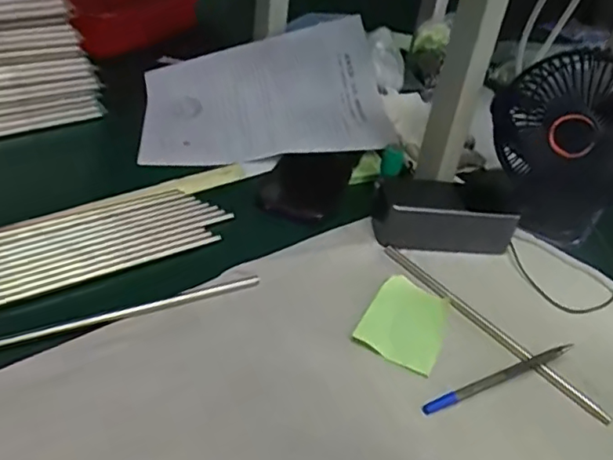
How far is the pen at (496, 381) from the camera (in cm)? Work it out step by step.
Edge pixels: (422, 411), (571, 346)
True size parallel to the image plane ≈ 12.1 cm
Size in the image = √((571 − 422)² + (411 − 346)²) = 163 px
Focal length ≈ 580 px
Distance from the camera = focal length × true size / size in the image = 580 × 12.1 / 163 = 43.1 cm
